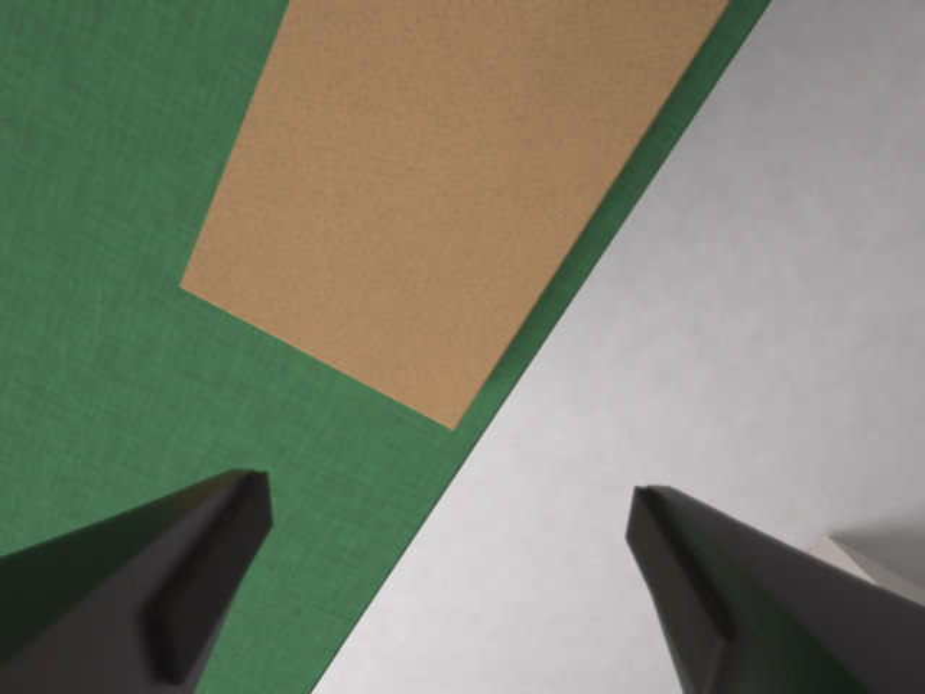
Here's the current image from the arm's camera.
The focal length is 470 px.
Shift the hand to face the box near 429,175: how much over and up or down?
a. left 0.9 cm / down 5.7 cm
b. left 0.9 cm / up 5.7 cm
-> b
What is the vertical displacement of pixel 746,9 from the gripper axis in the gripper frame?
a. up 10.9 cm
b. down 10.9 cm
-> a
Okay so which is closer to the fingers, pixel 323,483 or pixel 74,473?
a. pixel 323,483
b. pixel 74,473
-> a
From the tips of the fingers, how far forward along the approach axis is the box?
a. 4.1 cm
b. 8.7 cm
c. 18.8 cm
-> b
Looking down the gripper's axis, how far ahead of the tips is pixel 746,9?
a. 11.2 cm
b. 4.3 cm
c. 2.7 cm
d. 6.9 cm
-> a
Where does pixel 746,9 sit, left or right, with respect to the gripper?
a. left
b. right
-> b
